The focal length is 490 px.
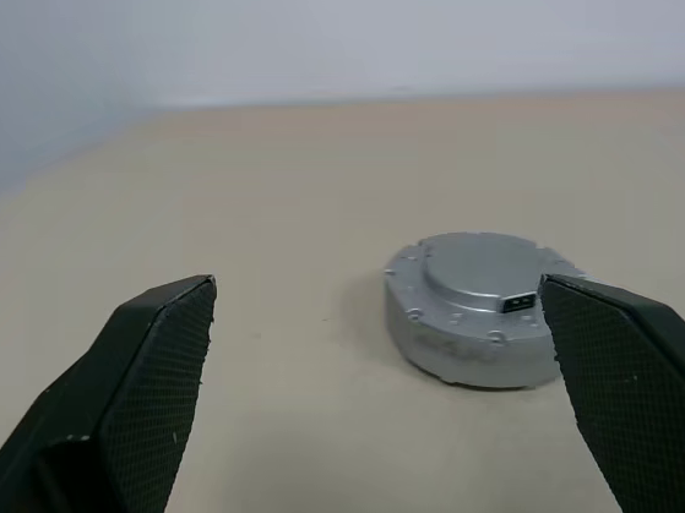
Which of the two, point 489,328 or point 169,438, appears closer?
point 169,438

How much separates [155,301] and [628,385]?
0.075 metres

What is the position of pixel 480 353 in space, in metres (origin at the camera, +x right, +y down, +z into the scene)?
(0.053, 0.037, 0.186)

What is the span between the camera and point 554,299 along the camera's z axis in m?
0.097

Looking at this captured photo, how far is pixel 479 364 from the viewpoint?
0.189 m

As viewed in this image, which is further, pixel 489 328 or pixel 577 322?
pixel 489 328

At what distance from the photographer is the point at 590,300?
84mm

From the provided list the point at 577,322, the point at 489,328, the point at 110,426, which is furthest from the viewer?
the point at 489,328

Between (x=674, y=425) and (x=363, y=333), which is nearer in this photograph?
(x=674, y=425)

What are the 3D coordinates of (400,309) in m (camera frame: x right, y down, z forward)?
(0.024, 0.022, 0.204)

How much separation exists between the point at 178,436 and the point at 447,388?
0.474 ft

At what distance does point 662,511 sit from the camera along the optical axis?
0.066 metres

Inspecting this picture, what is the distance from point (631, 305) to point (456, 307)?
0.400 feet

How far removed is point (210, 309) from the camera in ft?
0.316

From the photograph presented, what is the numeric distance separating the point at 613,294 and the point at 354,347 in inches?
6.06

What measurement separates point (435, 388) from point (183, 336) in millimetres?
143

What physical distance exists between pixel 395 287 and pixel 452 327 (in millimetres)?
35

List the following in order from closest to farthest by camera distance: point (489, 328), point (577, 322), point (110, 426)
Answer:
point (110, 426), point (577, 322), point (489, 328)

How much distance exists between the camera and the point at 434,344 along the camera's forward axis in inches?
7.64

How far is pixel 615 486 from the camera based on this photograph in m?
0.076

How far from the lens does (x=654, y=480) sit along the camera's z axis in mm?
67

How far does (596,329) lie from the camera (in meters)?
0.081

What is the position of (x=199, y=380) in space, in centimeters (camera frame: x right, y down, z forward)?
(-2.6, 2.3, 8.8)
